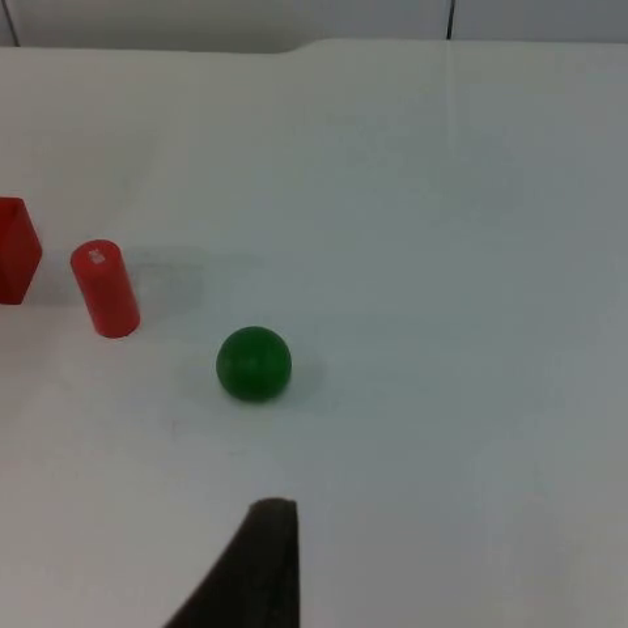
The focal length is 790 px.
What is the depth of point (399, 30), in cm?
73.1
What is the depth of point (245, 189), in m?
0.596
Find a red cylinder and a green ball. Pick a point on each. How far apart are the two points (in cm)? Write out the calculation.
Red cylinder: at (97, 264), depth ≈ 46.1 cm
Green ball: at (254, 359), depth ≈ 44.9 cm
Offset across the image ≈ 10.6 cm
Depth offset = 46.1 − 44.9 = 1.2 cm
Total distance = √(offset across the image² + depth offset²) = √(10.6² + 1.2²) = 10.7 cm
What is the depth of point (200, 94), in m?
0.673
